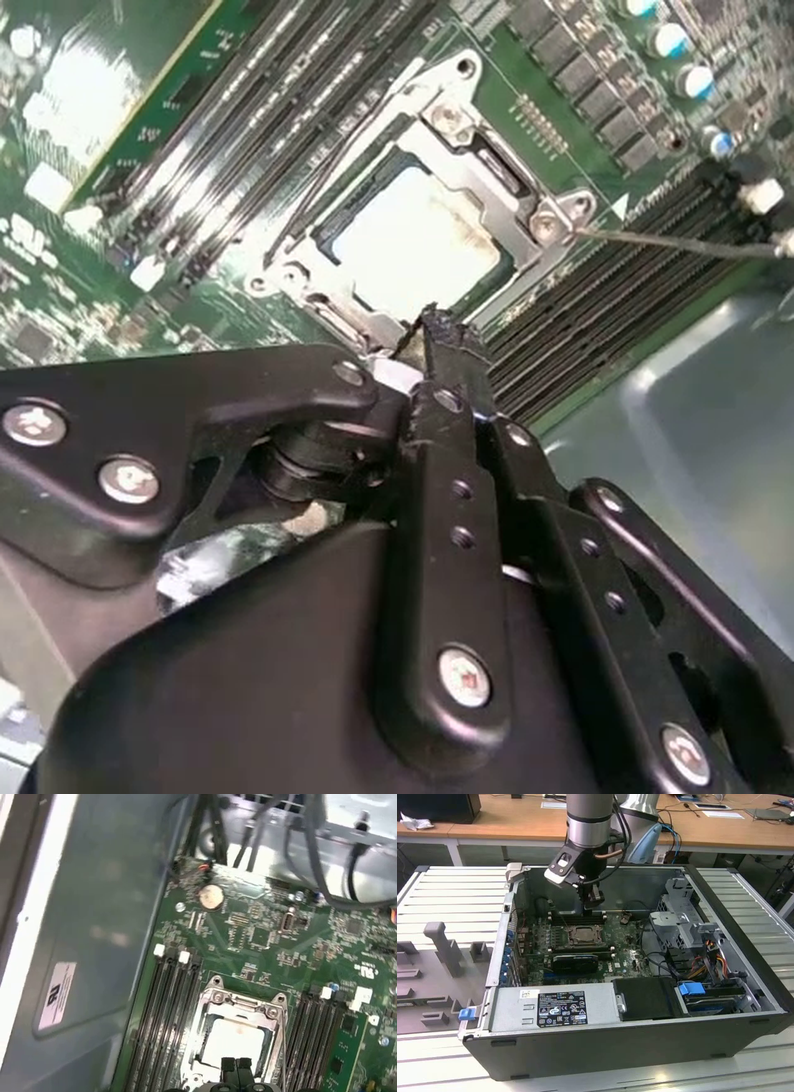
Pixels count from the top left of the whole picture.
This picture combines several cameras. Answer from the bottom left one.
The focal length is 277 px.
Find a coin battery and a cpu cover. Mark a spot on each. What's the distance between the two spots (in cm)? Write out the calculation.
Coin battery: pixel (210, 897), depth: about 22.7 cm
Cpu cover: pixel (239, 1001), depth: about 22.6 cm
Difference in the image plane: about 8.8 cm
Depth difference = 22.7 - 22.6 = 0.1 cm
Total distance = sqrt(difference in the image plane^2 + depth difference^2) = sqrt(8.8^2 + 0.1^2) = 8.8 cm
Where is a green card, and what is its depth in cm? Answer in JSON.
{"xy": [346, 1053], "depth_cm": 20.5}
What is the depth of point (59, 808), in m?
0.085
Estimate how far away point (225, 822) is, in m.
0.252
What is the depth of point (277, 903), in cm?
23.2
